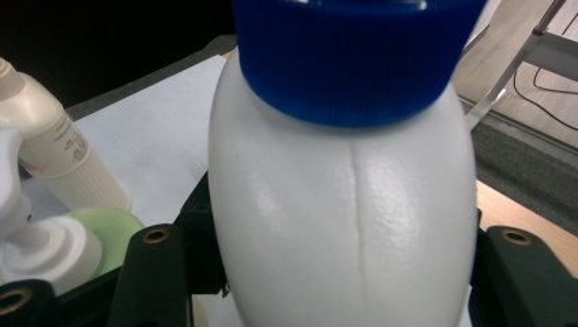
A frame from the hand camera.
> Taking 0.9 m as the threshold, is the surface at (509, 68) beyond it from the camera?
yes
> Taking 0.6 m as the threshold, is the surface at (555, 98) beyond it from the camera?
yes
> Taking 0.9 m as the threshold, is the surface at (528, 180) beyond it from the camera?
yes
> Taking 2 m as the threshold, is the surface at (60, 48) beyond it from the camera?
no
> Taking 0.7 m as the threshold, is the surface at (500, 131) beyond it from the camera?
yes
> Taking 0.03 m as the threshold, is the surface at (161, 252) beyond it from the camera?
yes
